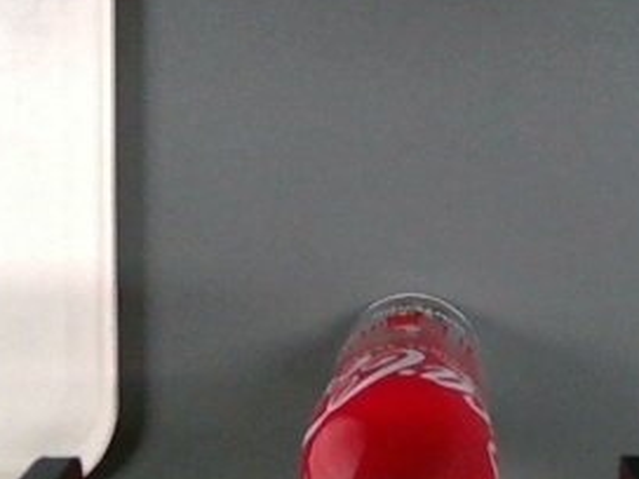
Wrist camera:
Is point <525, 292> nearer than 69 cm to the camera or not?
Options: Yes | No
Yes
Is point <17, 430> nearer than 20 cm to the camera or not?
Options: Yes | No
No
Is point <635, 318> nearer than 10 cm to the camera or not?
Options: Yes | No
No
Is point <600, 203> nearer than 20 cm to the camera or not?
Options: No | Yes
No
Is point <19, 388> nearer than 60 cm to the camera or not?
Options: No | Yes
Yes
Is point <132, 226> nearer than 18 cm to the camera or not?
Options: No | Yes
No
